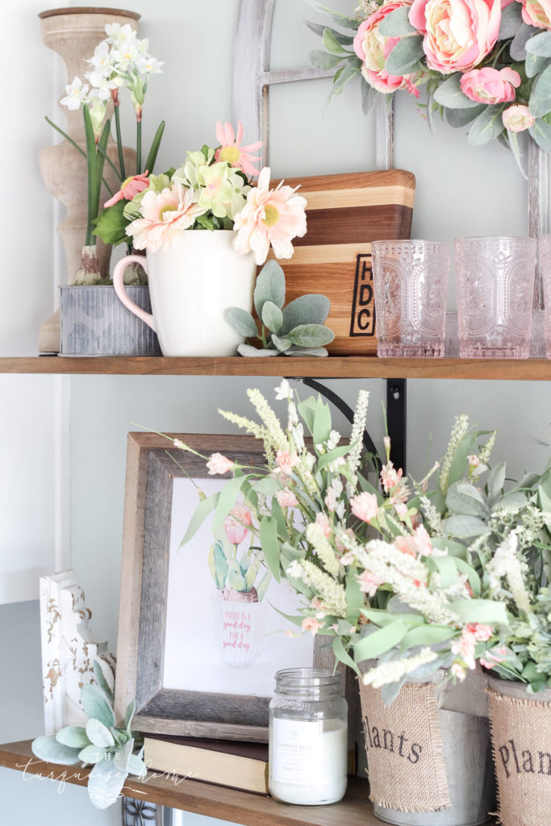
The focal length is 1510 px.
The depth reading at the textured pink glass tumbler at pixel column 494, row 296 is 1.3 m.
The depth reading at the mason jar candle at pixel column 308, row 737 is 1.4 m.
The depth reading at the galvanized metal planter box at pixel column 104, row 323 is 1.5 m.
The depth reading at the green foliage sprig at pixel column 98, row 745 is 1.5 m.
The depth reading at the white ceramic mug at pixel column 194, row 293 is 1.4 m.
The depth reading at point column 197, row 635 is 1.5 m.
